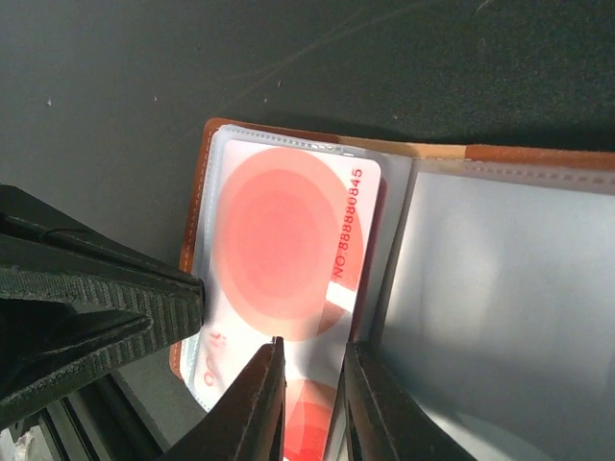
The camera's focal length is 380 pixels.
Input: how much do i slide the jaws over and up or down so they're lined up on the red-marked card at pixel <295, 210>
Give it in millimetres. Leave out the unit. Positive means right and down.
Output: [-5, -32]
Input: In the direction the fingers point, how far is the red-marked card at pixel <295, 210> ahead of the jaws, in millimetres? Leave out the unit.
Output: 22
